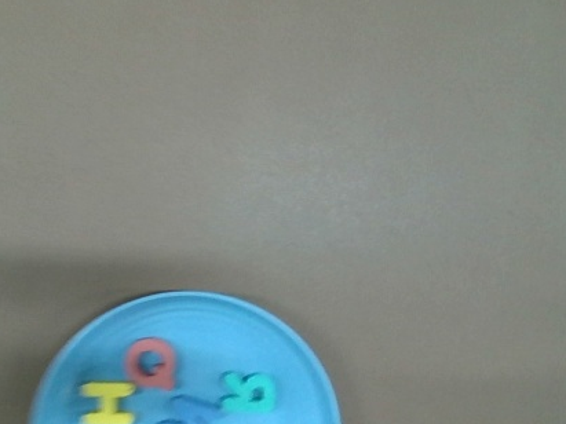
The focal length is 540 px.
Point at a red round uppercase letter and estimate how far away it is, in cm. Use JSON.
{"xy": [161, 377], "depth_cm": 35.1}
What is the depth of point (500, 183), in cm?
36.8
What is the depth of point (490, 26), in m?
0.363
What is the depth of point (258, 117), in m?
0.359
